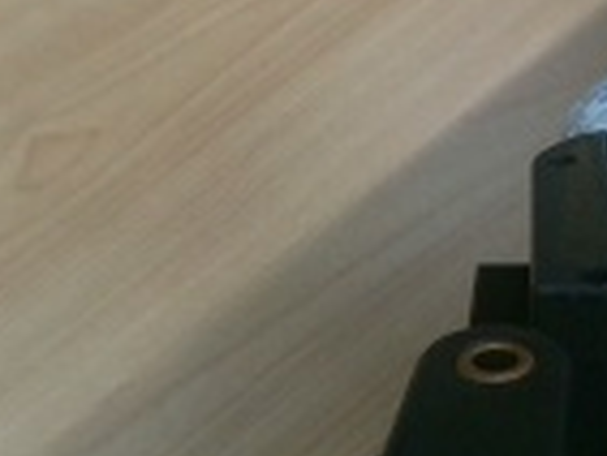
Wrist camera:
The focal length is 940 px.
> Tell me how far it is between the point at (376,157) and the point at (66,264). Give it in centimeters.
approximately 7.3 cm
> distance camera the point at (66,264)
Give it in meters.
approximately 0.225 m
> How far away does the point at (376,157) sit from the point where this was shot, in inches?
approximately 9.1 in
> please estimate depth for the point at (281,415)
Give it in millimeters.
approximately 208 mm
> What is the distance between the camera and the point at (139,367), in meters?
approximately 0.214 m
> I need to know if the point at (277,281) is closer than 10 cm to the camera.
no
